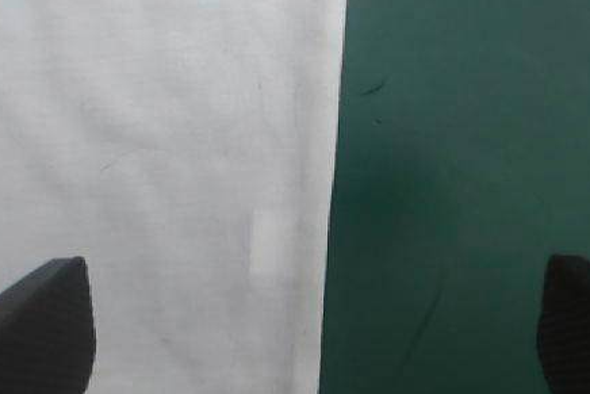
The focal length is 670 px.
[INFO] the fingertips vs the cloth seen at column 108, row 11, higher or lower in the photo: lower
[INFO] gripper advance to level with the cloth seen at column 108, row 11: 10 centimeters
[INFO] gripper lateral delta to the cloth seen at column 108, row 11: 6 centimeters left
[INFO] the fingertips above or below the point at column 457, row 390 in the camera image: above
